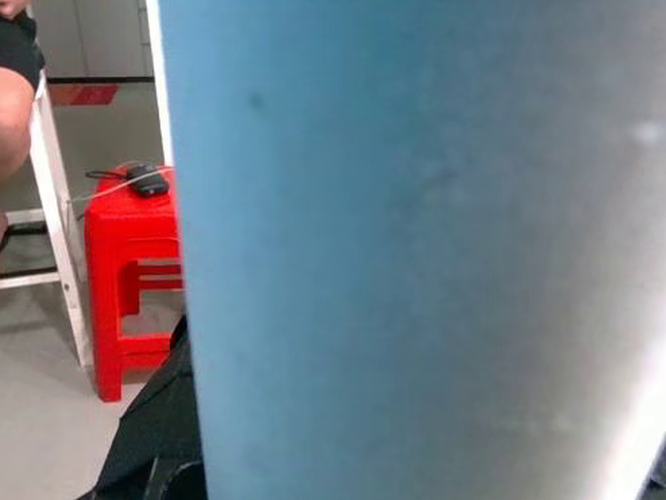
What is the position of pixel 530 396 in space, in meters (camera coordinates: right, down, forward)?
(0.020, 0.015, 0.056)

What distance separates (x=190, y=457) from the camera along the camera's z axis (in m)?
0.066

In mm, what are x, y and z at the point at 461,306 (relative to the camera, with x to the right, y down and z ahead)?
(12, 5, 53)

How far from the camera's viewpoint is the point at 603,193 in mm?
49

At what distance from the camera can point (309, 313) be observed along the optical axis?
0.179 feet

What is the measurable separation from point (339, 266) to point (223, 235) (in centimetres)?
1.3

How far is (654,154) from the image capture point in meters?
0.047

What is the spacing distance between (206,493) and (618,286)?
0.052m

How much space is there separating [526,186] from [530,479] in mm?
33

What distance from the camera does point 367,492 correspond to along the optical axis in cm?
6.2

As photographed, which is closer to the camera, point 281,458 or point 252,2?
point 252,2

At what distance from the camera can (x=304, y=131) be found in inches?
1.82

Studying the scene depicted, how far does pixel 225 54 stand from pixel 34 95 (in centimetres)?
121.3

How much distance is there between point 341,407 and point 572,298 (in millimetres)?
25

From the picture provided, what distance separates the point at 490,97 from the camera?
45 mm

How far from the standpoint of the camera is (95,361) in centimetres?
125.5

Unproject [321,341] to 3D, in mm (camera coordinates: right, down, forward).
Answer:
(-1, 9, 56)

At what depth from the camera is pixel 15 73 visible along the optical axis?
1.033 m

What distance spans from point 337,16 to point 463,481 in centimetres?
4.9
